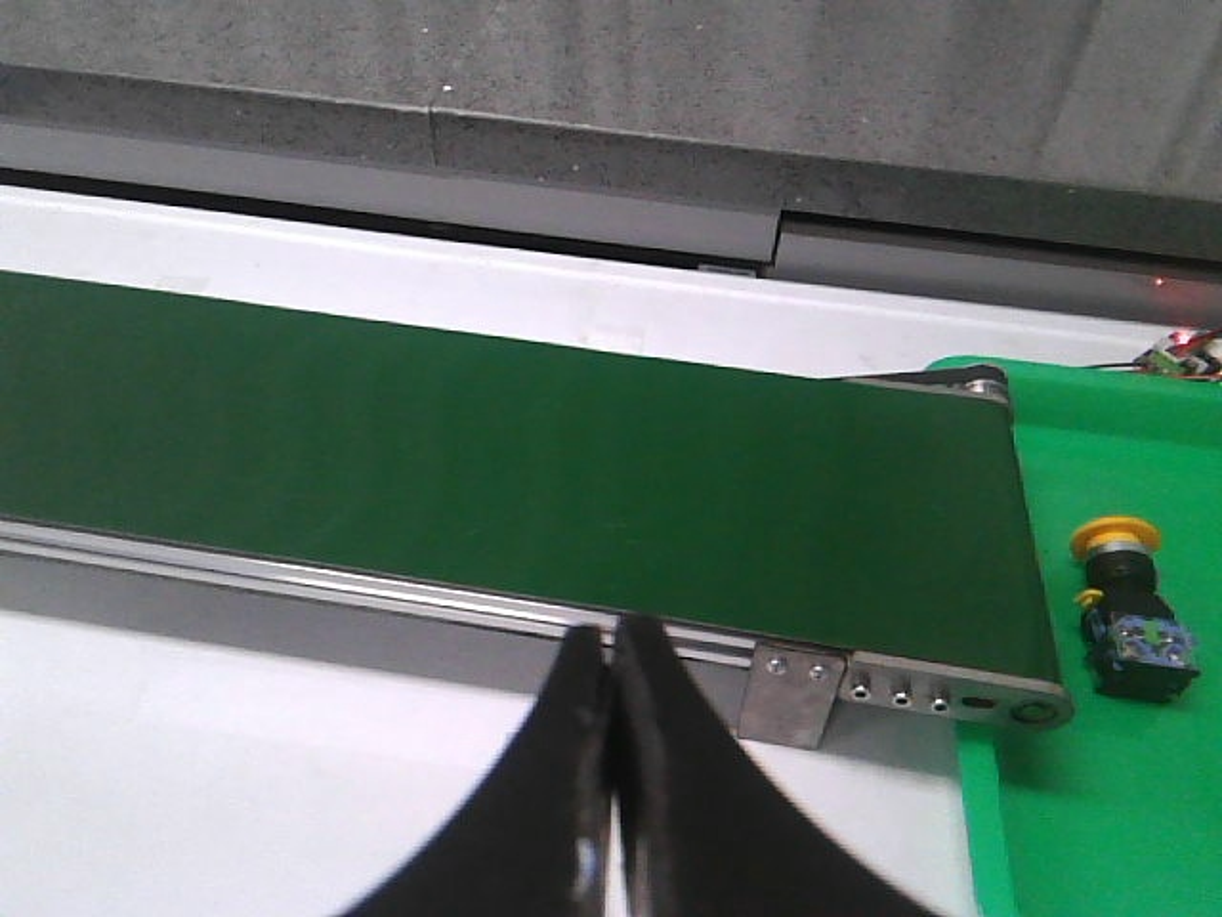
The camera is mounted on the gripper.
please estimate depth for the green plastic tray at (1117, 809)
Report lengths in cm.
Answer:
~37.7 centimetres
